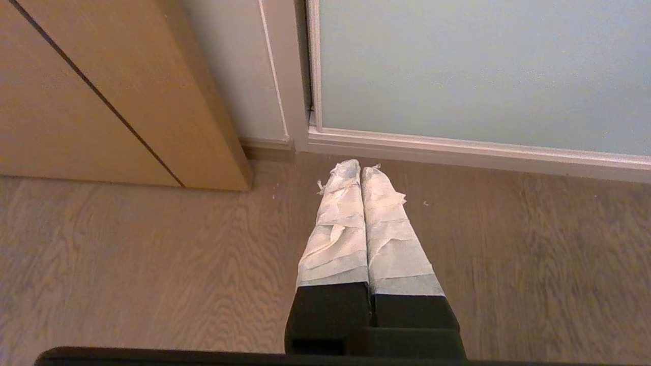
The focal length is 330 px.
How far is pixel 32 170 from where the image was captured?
0.699 m

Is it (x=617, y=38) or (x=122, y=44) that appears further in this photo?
(x=617, y=38)

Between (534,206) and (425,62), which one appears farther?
(534,206)

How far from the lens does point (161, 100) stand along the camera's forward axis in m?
0.461

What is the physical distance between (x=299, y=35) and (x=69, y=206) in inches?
25.49

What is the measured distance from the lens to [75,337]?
0.630 m

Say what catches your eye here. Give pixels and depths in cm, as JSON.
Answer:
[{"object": "wood-grain floor", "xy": [127, 265], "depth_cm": 68.5}]

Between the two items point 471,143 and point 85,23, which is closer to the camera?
point 85,23

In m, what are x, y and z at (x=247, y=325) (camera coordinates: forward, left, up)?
(0.638, 0.153, -0.268)

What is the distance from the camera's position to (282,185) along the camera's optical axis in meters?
0.765

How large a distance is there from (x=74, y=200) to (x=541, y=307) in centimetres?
103.4

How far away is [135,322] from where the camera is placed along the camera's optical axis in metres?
0.642

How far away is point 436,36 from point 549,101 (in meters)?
0.272

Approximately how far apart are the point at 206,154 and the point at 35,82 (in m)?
0.248

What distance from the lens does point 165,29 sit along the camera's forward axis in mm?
351

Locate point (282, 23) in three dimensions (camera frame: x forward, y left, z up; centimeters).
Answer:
(47.6, 6.5, 23.9)

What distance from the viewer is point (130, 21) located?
13.54 inches

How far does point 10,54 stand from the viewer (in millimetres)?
399
